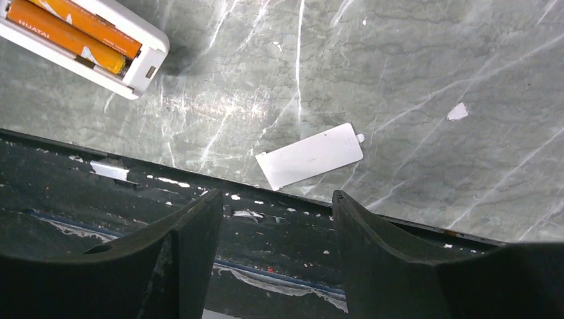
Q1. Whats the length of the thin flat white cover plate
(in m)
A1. ~0.06 m

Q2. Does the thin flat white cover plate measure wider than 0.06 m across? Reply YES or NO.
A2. NO

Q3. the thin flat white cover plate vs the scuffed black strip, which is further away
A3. the scuffed black strip

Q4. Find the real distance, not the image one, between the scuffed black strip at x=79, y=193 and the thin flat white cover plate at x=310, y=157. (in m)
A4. ~0.18 m

